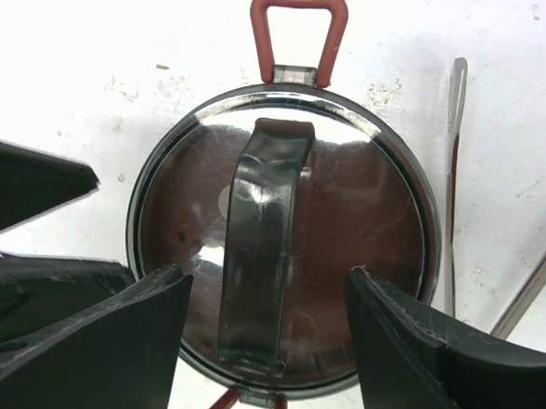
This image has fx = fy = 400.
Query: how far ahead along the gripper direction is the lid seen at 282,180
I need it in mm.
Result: 18 millimetres.
